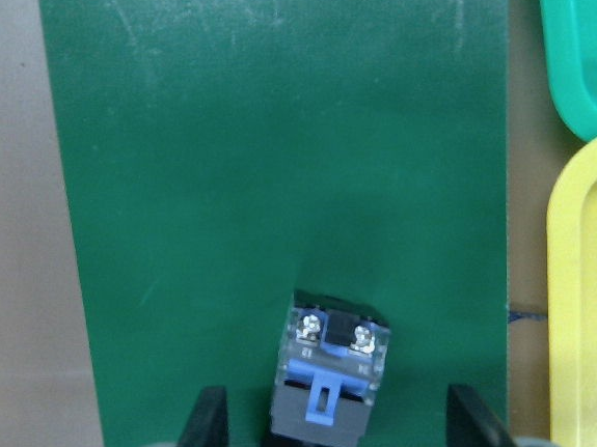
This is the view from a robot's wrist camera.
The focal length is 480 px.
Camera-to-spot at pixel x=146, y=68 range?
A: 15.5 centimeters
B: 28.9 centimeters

A

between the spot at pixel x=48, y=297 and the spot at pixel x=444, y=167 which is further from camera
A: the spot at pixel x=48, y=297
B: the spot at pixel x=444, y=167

A

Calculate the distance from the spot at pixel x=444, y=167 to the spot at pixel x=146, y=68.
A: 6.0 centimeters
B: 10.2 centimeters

B

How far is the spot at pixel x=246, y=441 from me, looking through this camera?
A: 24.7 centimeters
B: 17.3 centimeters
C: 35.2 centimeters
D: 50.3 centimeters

B

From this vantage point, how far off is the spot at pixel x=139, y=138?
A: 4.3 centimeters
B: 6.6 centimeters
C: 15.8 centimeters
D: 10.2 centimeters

C

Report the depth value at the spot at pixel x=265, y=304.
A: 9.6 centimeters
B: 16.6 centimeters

B

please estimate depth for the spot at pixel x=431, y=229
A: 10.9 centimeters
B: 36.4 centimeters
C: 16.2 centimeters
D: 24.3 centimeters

C

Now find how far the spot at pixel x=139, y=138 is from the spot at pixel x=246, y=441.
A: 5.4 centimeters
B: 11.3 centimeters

B

